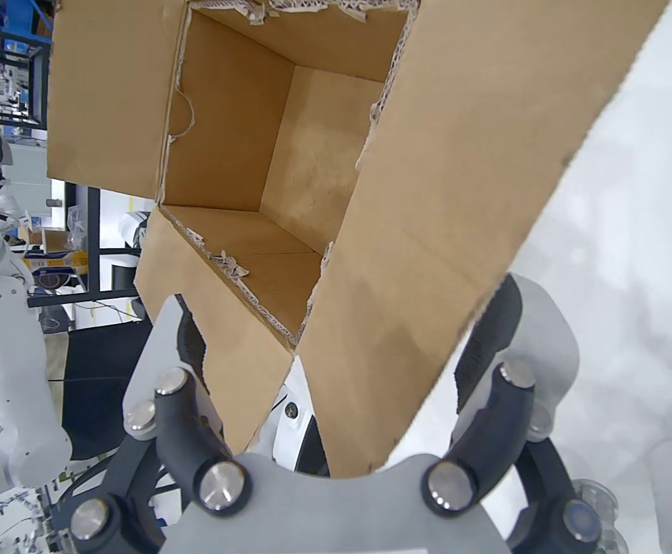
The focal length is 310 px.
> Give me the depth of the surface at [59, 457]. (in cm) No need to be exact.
About 55 centimeters from the camera.
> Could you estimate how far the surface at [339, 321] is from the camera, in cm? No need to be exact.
Approximately 19 centimeters.
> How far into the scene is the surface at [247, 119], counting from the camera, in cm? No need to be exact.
It's roughly 41 centimeters from the lens.
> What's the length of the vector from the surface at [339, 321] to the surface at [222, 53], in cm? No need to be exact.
I'd say 36 centimeters.
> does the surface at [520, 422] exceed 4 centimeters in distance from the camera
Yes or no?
yes
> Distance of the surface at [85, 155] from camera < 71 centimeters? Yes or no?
yes
